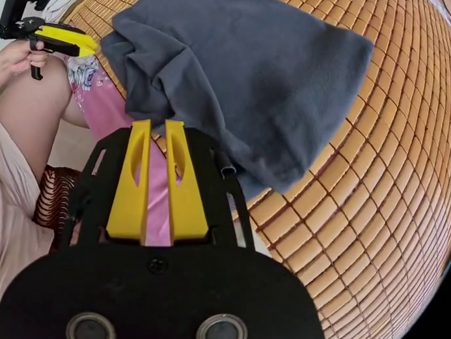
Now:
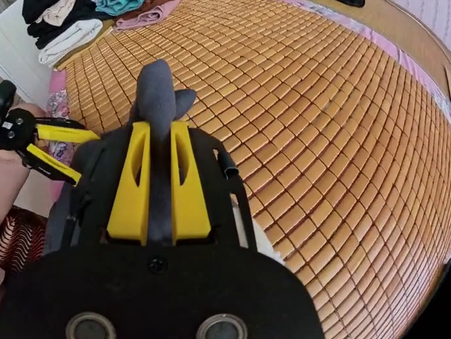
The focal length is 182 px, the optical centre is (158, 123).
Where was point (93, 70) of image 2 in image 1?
[102, 8]
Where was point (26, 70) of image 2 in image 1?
hidden
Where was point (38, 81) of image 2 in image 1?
hidden
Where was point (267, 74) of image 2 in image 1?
out of view
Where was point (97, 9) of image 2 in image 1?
out of view
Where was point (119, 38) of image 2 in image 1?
out of view
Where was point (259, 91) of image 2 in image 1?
out of view
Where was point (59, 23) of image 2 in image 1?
out of view
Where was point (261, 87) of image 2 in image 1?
out of view
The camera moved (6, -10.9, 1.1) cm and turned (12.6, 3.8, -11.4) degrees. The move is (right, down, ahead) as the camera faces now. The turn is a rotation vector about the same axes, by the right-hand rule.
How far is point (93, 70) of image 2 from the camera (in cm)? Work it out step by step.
Match in image 1: (102, 8)
Lens distortion: too large to triangulate
Depth by eye ≈ 54.5 cm
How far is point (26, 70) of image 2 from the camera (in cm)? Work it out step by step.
Match in image 1: hidden, so can't triangulate
Depth by eye ≈ 109.9 cm
